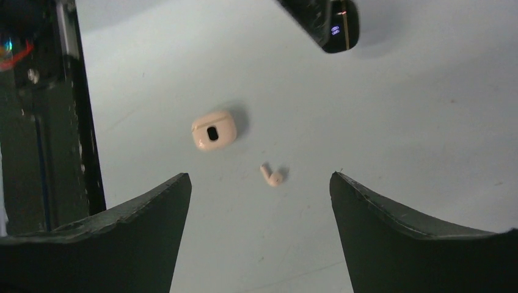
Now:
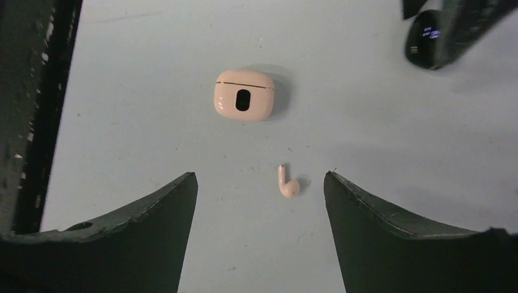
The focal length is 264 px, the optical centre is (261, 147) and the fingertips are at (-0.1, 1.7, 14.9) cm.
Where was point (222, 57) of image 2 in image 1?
[190, 113]
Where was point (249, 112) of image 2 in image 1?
[220, 139]
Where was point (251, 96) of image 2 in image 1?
[217, 129]
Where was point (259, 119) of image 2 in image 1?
[230, 141]
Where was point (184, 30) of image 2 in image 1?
[159, 109]
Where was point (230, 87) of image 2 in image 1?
[201, 130]
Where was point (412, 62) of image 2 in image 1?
[329, 52]
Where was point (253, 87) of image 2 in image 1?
[215, 122]
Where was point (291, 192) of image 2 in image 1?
[276, 181]
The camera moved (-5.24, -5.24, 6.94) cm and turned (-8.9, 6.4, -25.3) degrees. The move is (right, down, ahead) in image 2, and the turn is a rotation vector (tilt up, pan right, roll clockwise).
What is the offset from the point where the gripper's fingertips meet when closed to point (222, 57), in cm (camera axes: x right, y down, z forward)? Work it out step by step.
Same point in image 1: (190, 113)
Lens distortion: small
Corrected for the turn = (190, 113) rotated by (8.9, -6.4, 25.3) degrees = (187, 33)
Parallax in x = 187 − 222 = -35 px
Pixels from centre = 187 − 261 = -74 px
Depth = (focal length × move right − pixels from centre × move ahead) ÷ parallax = (264 × (-5.24) − (-74) × 6.94) ÷ (-35) = (-1383.36 − (-513.56)) ÷ (-35) = -869.8 ÷ (-35) = 24.9 cm
Right of the camera = (x − centre x) × depth ÷ focal length = (222 − 261) × 24.9 ÷ 264 = -3.7 cm
Down from the camera = (y − centre y) × depth ÷ focal length = (57 − 147) × 24.9 ÷ 264 = -8.5 cm
Offset = (right, down, depth) − fingertips = (-3.7, -8.5, 24.9) − (-0.1, 1.7, 14.9) = (-3.6, -10.2, 10.0) cm
Between the fingers? no
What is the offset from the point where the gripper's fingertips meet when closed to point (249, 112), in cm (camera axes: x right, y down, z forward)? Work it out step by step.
Same point in image 1: (220, 139)
Lens distortion: small
Corrected for the turn = (220, 139) rotated by (8.9, -6.4, 25.3) degrees = (206, 74)
Parallax in x = 206 − 249 = -43 px
Pixels from centre = 206 − 261 = -55 px
Depth = (focal length × move right − pixels from centre × move ahead) ÷ parallax = (264 × (-5.24) − (-55) × 6.94) ÷ (-43) = (-1383.36 − (-381.7)) ÷ (-43) = -1001.66 ÷ (-43) = 23.3 cm
Right of the camera = (x − centre x) × depth ÷ focal length = (249 − 261) × 23.3 ÷ 264 = -1.1 cm
Down from the camera = (y − centre y) × depth ÷ focal length = (112 − 147) × 23.3 ÷ 264 = -3.1 cm
Offset = (right, down, depth) − fingertips = (-1.1, -3.1, 23.3) − (-0.1, 1.7, 14.9) = (-1.0, -4.8, 8.4) cm
Between the fingers? no
